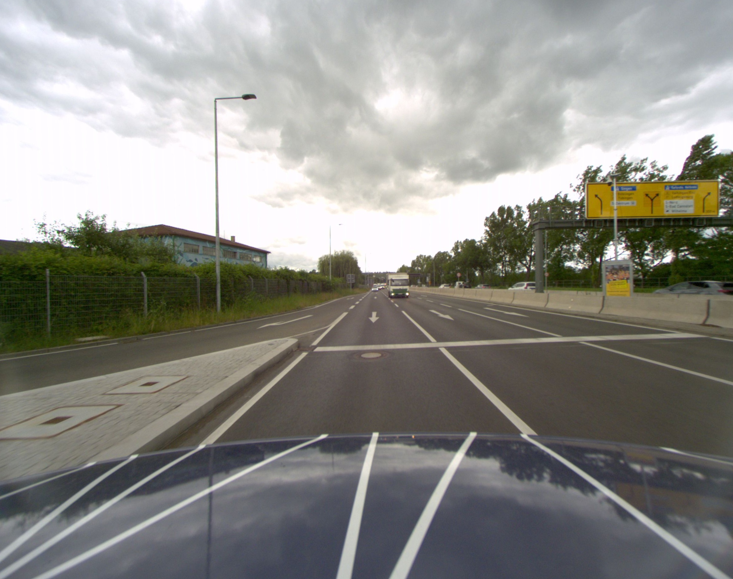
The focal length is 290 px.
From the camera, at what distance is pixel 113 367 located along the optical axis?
278 inches

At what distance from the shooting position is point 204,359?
7387 mm

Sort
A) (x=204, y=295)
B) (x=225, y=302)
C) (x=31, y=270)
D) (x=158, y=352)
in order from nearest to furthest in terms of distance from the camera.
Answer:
(x=158, y=352), (x=31, y=270), (x=204, y=295), (x=225, y=302)

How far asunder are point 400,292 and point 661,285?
3369 centimetres

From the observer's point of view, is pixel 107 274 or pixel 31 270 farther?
pixel 107 274

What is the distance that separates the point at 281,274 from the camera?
2556 cm

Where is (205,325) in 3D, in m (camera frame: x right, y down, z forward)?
(-6.93, 1.54, 12.76)

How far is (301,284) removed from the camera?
32326mm

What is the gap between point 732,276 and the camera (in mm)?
25722

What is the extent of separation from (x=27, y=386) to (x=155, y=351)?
9.76 ft

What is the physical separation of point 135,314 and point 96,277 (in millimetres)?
1945

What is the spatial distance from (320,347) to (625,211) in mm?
23207

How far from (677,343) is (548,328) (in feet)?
12.4

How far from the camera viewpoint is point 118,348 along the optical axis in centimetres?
978

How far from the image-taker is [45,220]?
14.3 m

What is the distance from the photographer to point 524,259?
60.8 m

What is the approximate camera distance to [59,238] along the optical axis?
1378cm

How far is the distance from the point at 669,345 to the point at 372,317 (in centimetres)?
1081

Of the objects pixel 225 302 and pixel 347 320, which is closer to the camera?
pixel 347 320

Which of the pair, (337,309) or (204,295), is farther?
(337,309)

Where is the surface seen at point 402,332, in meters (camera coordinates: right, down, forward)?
(1.46, 1.76, 11.61)

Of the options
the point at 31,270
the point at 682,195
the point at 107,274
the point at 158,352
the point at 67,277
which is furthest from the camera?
the point at 682,195

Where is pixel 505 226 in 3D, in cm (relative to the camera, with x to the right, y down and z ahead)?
(3132, -1403, 6356)
